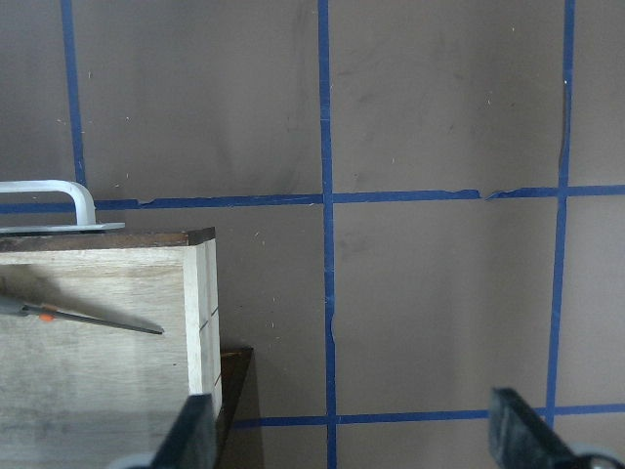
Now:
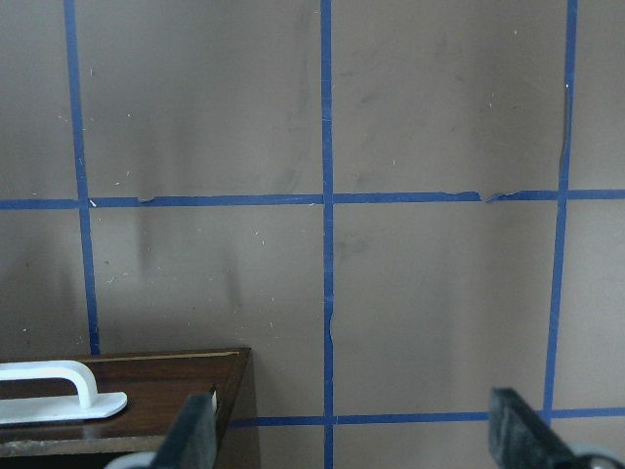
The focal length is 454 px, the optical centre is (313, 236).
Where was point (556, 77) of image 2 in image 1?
[554, 74]
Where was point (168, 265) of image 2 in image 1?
hidden
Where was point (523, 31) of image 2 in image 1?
[520, 28]
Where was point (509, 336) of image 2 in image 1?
[511, 335]
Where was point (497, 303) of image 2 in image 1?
[498, 302]
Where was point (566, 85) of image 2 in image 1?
[565, 81]
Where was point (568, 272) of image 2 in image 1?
[569, 269]
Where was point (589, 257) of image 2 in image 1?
[590, 254]
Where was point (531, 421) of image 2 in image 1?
on the gripper
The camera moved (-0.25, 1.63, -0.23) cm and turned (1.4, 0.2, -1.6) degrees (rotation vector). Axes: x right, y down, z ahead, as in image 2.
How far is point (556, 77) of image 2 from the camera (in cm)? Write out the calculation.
In image 1: (554, 74)
Lens distortion: small
Corrected for the turn = (554, 74) rotated by (-1.4, -0.2, 1.6) degrees = (554, 93)
Shift in y = 93 - 77 = 16 px
Pixels from centre = 93 - 236 = -143 px
Depth = (focal length × move down - pixels from centre × move ahead) / shift = (454 × 1.63 - (-143) × (-0.23)) / 16 = (740.02 - 32.89) / 16 = 707.13 / 16 = 44.2 cm
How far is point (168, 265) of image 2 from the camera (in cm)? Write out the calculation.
In image 1: hidden, so can't triangulate
Depth ≈ 45.9 cm
